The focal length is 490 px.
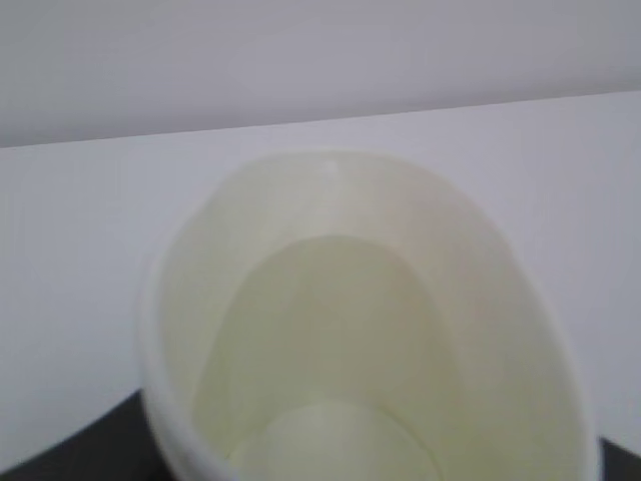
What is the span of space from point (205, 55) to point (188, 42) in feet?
0.042

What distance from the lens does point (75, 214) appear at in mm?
231

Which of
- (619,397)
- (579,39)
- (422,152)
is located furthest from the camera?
(579,39)

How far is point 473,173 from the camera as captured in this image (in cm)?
25.5

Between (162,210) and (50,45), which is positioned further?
(50,45)

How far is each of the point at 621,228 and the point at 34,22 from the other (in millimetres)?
331

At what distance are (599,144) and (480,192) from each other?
9.5 centimetres

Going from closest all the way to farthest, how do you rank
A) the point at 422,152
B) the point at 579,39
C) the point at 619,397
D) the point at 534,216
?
the point at 619,397 → the point at 534,216 → the point at 422,152 → the point at 579,39

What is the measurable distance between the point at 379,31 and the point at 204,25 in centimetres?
11.4

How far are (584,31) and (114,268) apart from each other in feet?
1.154

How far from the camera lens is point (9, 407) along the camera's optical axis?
14.3 centimetres

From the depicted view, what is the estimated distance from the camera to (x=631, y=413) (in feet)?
0.448

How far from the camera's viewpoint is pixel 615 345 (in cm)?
15.7

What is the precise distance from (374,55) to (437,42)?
0.045 metres

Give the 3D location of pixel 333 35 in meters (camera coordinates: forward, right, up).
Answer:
(0.328, 0.008, 0.125)

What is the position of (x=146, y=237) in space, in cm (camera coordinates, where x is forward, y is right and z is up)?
(21.3, -7.5, -0.6)

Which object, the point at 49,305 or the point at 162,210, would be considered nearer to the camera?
the point at 49,305

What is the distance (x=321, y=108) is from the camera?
35.6 cm

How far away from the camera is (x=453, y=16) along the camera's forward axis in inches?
13.16

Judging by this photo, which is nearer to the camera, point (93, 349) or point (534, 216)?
point (93, 349)

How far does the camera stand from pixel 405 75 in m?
0.353

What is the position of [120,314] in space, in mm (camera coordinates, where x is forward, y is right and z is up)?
(175, -70, -32)

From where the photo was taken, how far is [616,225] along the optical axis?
21.2 cm
